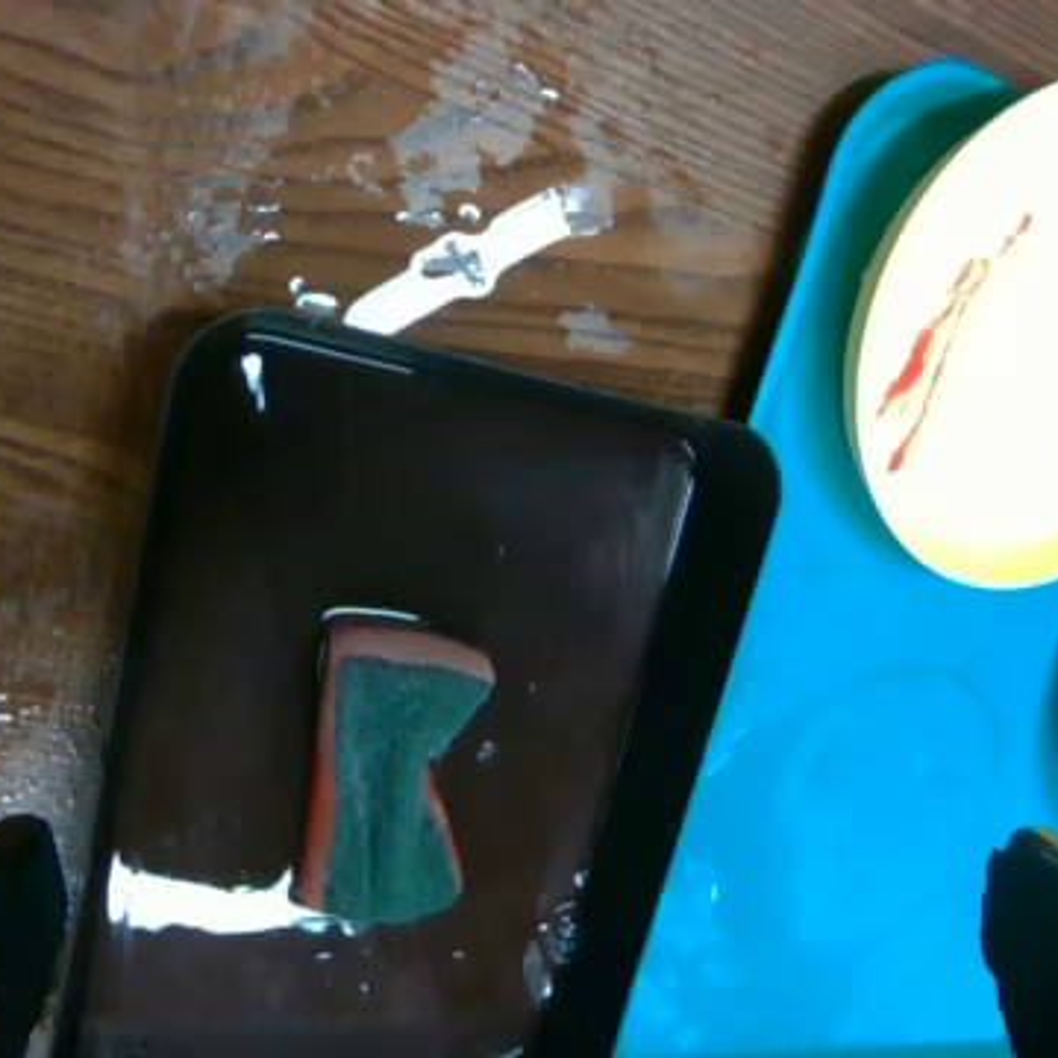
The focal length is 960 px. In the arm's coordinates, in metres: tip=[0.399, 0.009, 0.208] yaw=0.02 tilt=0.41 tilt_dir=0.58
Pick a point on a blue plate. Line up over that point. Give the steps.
Blue plate: pixel (886, 759)
Where the gripper would land: (278, 481)
Gap right in the picture ≈ 0.243 m
Gap up in the picture ≈ -0.134 m
Picture right, in the arm's axes = (cos(yaw), sin(yaw)) = (cos(0.02), sin(0.02)) = (1.000, 0.020)
Picture up, in the arm's axes = (-sin(yaw), cos(yaw)) = (-0.020, 1.000)
Move = gap right × picture right + gap up × picture up = 0.243 × (1.000, 0.020) + (-0.134) × (-0.020, 1.000) = (0.246, -0.129) m
New position = tip + move = (0.399, 0.009) + (0.246, -0.129) = (0.645, -0.120) m
Distance to move = √(0.246² + (-0.129)²) = 0.278 m
Already lined up (within 0.02 m)? 0.278 ≥ 0.02, so no
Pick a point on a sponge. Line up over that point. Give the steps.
Sponge: pixel (409, 680)
Where the gripper would land: (278, 481)
Gap right in the picture ≈ 0.034 m
Gap up in the picture ≈ -0.060 m
Picture right, in the arm's axes = (cos(yaw), sin(yaw)) = (cos(0.02), sin(0.02)) = (1.000, 0.020)
Picture up, in the arm's axes = (-sin(yaw), cos(yaw)) = (-0.020, 1.000)
Move = gap right × picture right + gap up × picture up = 0.034 × (1.000, 0.020) + (-0.060) × (-0.020, 1.000) = (0.035, -0.059) m
New position = tip + move = (0.399, 0.009) + (0.035, -0.059) = (0.434, -0.050) m
Distance to move = √(0.035² + (-0.059)²) = 0.069 m
Already lined up (within 0.02 m)? 0.069 ≥ 0.02, so no
